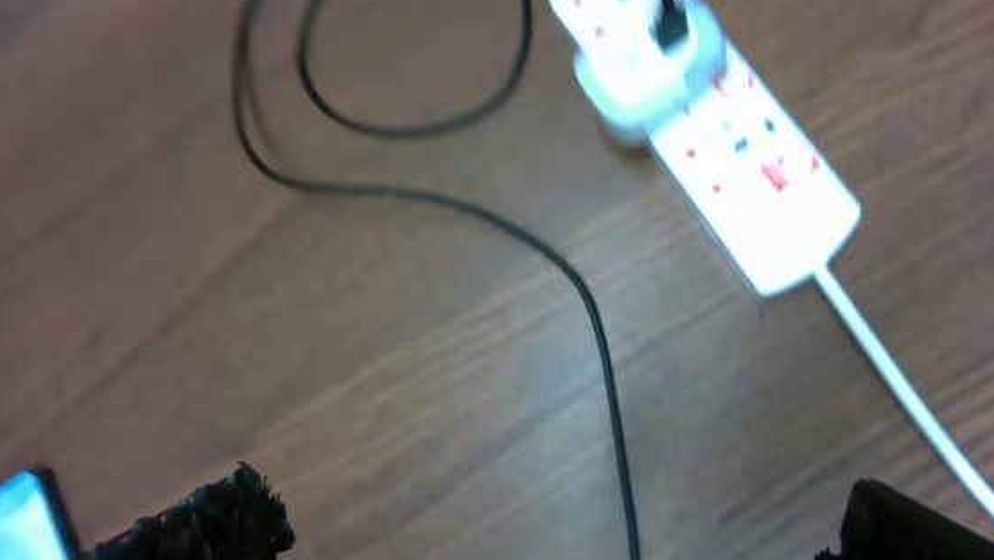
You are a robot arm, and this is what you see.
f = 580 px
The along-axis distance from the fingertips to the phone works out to 18.8 cm.
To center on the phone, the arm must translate left.
